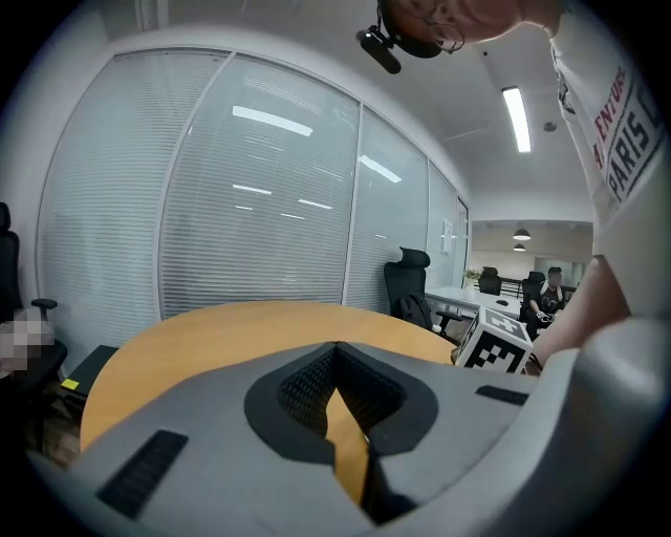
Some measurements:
<question>Which object, pixel (x=451, y=246) or pixel (x=349, y=249), has more distance to the camera?
1) pixel (x=451, y=246) 2) pixel (x=349, y=249)</question>
<answer>1</answer>
<question>Report the depth value at pixel (x=409, y=224).
1) 141.0 cm 2) 78.6 cm</question>
<answer>1</answer>
<question>Need depth of pixel (x=259, y=315) from the camera.
1) 63.7 cm 2) 31.1 cm</question>
<answer>1</answer>
<question>Where along the depth axis is pixel (x=360, y=149), counting from the camera?
1) 102.7 cm 2) 174.8 cm</question>
<answer>1</answer>
<question>Along the viewing direction, how far away is pixel (x=290, y=296)?
1) 88.6 cm 2) 45.7 cm</question>
<answer>1</answer>
